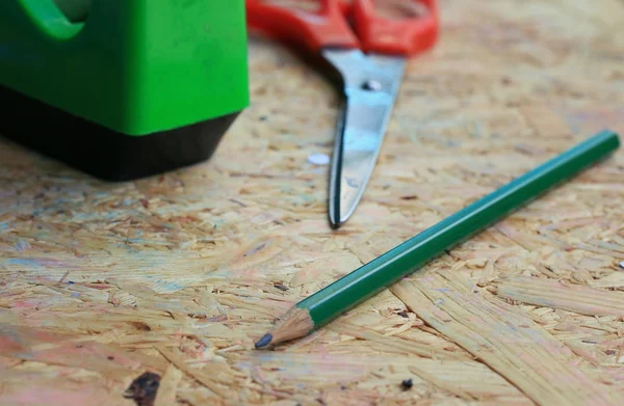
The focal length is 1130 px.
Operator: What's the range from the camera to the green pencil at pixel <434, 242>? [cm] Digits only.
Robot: 32.1
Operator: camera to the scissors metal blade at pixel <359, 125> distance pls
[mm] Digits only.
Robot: 386
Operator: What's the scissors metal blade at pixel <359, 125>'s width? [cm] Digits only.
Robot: 1.5
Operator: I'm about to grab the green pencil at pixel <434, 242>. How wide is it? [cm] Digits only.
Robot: 0.8
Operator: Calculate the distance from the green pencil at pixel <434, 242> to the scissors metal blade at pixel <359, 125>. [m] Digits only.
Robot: 0.077
